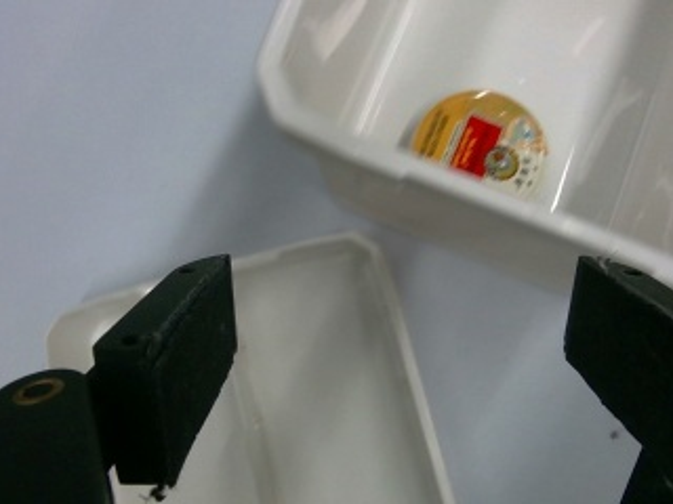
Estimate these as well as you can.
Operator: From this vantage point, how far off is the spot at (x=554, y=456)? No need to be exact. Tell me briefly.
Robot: It's about 24 centimeters away.
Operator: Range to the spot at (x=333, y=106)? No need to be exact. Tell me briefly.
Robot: 27 centimeters from the camera.
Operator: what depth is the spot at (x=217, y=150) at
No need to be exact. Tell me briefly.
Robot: 27 centimeters, roughly.
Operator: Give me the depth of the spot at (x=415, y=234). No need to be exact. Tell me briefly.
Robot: Roughly 25 centimeters.
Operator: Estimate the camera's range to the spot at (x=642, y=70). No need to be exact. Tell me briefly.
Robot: 26 centimeters.
